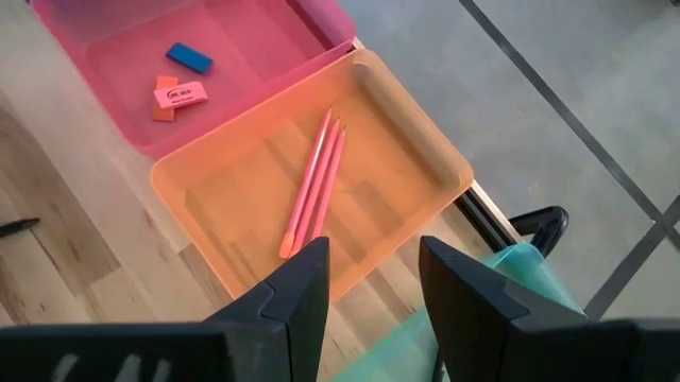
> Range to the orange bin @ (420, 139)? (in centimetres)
39.1 centimetres
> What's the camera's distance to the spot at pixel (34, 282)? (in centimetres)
30.1 centimetres
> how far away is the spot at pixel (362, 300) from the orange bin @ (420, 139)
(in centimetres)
18.9 centimetres
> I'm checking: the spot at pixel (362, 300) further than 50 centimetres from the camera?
no
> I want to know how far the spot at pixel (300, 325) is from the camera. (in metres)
0.064 metres
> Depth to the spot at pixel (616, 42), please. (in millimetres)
1874 millimetres
